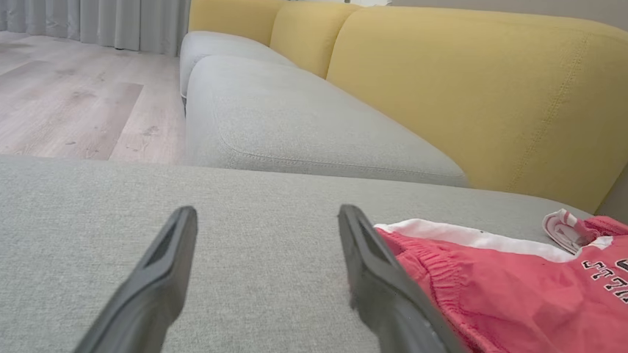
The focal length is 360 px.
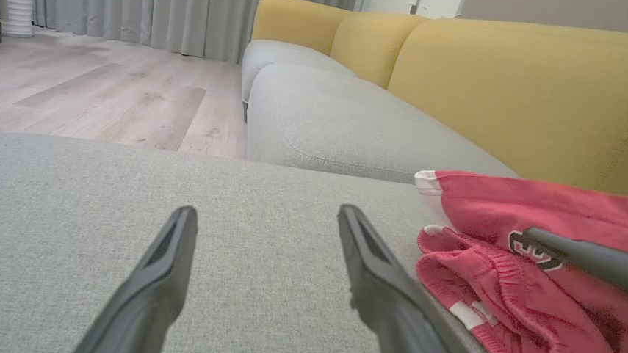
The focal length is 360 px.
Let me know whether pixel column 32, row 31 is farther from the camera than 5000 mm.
nope
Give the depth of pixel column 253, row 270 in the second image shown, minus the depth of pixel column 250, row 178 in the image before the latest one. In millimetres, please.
-165
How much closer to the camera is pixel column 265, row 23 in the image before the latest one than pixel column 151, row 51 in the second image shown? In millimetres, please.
523
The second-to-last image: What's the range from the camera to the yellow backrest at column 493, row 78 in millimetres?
844
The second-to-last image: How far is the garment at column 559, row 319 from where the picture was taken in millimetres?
236
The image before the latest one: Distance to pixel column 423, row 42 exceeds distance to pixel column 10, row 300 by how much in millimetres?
915
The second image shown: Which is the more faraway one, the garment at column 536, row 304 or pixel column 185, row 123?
pixel column 185, row 123
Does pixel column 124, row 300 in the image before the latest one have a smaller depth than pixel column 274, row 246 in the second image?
yep
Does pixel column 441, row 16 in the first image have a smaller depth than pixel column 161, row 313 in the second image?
nope
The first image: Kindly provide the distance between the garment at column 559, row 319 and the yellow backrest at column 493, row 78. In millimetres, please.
720
